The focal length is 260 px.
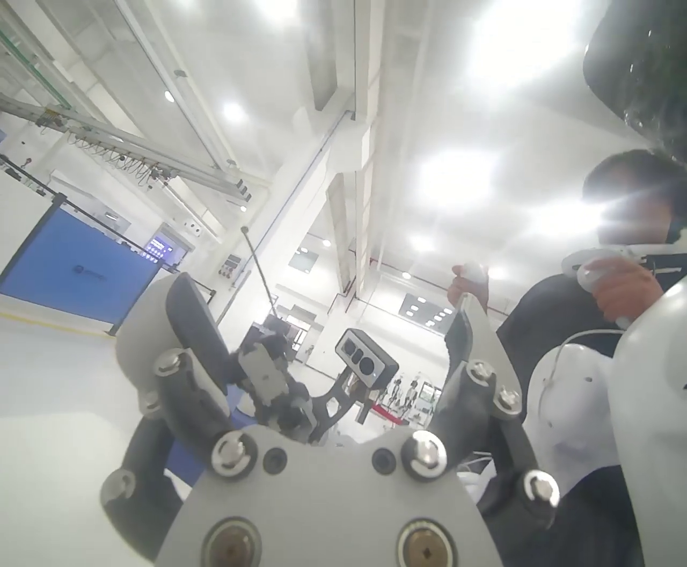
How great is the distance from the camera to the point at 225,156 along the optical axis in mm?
5014

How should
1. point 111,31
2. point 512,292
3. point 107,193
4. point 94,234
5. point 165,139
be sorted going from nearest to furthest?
point 94,234 < point 111,31 < point 165,139 < point 107,193 < point 512,292

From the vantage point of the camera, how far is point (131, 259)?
10.050 ft

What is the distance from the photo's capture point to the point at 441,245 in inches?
356.54

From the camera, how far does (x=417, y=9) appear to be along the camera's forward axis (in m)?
4.880

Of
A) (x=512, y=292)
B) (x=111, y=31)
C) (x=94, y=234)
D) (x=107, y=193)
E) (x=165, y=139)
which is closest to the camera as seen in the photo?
(x=94, y=234)

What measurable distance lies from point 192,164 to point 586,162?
891.0 cm

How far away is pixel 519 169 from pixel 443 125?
227.8 centimetres

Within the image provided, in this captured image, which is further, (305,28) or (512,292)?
(512,292)

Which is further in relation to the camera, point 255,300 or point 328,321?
point 328,321

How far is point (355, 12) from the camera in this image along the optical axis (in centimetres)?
429.4

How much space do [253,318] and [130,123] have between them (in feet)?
21.514

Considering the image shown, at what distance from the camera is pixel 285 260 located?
5.850 metres

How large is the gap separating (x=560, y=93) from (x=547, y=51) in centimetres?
90.6

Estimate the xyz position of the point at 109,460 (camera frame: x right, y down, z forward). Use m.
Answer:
(-0.452, 0.355, 0.475)

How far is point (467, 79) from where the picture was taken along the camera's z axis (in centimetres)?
550.9

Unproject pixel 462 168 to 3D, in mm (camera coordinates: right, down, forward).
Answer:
(3523, -3142, 6923)

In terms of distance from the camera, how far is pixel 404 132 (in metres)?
6.824

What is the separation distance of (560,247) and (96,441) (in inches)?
393.60

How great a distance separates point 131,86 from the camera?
17.852ft

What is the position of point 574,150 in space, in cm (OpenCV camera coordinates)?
(564.4, -312.6, 558.6)

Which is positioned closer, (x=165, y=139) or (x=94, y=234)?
(x=94, y=234)

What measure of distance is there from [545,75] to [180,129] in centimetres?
814.2
